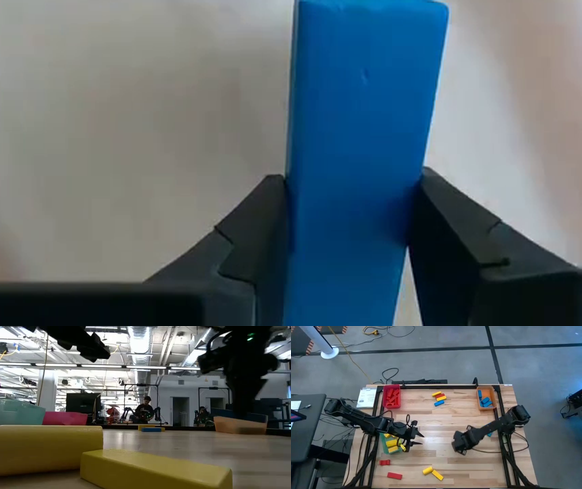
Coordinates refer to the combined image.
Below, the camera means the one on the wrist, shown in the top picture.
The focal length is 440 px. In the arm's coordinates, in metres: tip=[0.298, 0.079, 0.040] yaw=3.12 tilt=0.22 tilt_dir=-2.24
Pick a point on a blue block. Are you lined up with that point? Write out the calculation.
Blue block: pixel (365, 163)
Where the gripper would land: (330, 193)
Error right in the picture ~ 0.003 m
Error up in the picture ~ 0.012 m
Picture right, in the arm's axes = (cos(yaw), sin(yaw)) = (cos(3.12), sin(3.12)) = (-1.000, 0.022)
Picture up, in the arm's axes = (-sin(yaw), cos(yaw)) = (-0.022, -1.000)
Move = error right * picture right + error up * picture up = 0.003 * (-1.000, 0.022) + 0.012 * (-0.022, -1.000) = (-0.003, -0.012) m
Target = tip + move = (0.298, 0.079) + (-0.003, -0.012) = (0.295, 0.067) m
Distance to move = sqrt((-0.003)**2 + (-0.012)**2) = 0.012 m
Lined up (within 0.02 m)? 0.012 < 0.02, so yes
